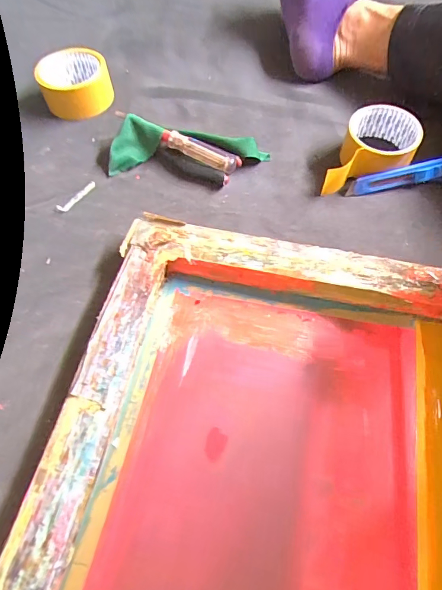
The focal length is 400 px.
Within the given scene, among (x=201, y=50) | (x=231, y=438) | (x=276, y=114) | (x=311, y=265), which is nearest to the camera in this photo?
(x=231, y=438)

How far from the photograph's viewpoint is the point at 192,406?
374 mm

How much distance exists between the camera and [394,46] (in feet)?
1.733

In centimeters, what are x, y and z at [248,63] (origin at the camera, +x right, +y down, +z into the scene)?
(4.1, -33.9, 58.8)

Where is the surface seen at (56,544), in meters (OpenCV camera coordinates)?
(-0.120, 0.182, 0.293)

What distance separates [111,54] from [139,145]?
0.670 feet

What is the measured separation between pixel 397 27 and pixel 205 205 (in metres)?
0.337

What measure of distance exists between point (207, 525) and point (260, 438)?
0.272ft

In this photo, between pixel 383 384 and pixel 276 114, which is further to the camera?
pixel 276 114

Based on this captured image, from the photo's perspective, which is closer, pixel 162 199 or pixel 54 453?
pixel 54 453

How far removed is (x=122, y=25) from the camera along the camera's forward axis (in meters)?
0.668

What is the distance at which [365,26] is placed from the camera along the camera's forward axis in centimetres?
51.7

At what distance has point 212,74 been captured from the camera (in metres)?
0.581

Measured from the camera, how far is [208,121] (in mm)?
534

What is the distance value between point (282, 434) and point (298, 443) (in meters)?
0.016

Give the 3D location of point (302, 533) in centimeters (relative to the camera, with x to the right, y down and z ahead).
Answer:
(6.7, 19.5, 32.8)

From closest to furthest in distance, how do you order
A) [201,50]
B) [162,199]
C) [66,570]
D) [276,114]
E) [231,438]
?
[66,570] < [231,438] < [162,199] < [276,114] < [201,50]

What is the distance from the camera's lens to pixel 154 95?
0.565 metres

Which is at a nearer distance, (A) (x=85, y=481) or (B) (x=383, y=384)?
(A) (x=85, y=481)

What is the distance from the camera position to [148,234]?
1.383ft

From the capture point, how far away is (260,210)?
1.530 feet

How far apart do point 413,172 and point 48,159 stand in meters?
0.442

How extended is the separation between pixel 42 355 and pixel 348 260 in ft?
1.058
